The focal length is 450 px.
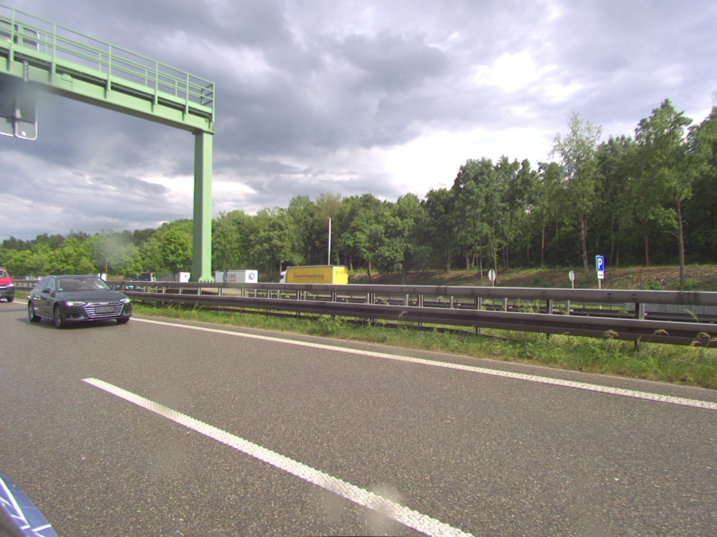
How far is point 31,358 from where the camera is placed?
7.98 m

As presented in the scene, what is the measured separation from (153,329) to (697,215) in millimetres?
57560

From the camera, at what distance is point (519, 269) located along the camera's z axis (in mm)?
67086

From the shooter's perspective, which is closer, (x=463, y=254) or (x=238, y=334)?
(x=238, y=334)

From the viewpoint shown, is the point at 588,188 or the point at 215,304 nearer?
the point at 215,304

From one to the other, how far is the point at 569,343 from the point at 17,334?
1276 centimetres

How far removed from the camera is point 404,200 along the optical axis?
205ft

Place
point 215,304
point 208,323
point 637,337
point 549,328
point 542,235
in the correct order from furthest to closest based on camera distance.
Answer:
point 542,235
point 215,304
point 208,323
point 549,328
point 637,337

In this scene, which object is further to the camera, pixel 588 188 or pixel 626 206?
pixel 626 206

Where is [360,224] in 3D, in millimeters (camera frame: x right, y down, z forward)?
(345, -7047, 73490)

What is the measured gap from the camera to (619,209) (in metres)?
48.8

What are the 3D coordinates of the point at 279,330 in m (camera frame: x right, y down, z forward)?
(-1.95, 1.49, 11.09)

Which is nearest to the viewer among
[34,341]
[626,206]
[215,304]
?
[34,341]

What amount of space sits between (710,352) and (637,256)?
5946 centimetres

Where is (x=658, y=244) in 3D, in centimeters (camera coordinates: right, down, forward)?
(3203, -255, 4750)

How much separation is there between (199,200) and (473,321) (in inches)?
491

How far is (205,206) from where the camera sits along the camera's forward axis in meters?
16.9

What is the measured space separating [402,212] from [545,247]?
24.4 m

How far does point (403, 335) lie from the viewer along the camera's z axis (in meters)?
8.90

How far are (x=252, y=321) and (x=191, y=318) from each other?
320 cm

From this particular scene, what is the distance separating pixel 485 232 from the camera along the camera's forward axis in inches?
2099

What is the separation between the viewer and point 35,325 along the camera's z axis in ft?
44.0

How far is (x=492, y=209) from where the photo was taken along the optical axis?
54.9 m
